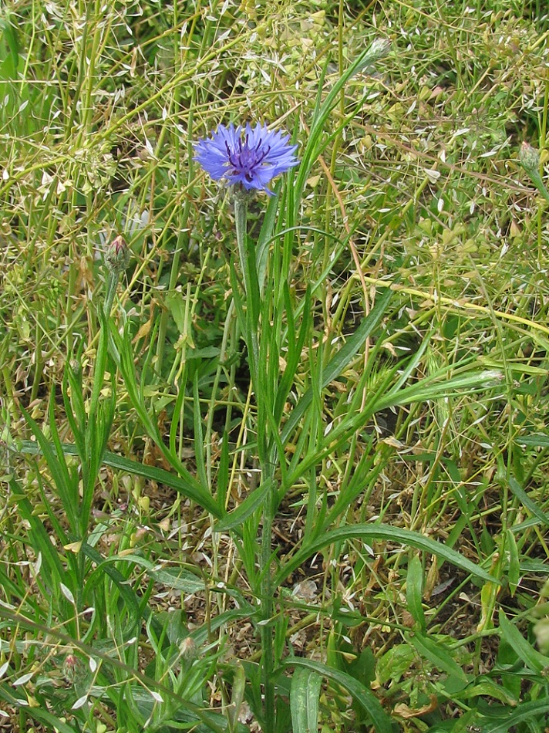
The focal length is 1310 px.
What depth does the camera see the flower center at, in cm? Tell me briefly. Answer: Roughly 52.3cm from the viewpoint.
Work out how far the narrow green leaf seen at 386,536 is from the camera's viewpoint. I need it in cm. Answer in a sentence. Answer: That's 51.2cm.
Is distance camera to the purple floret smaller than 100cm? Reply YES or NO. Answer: YES.
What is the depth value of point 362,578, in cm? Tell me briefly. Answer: Depth: 62.3cm.
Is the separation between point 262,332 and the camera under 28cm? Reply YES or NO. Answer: NO.
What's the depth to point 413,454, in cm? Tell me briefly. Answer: Close to 66.5cm.
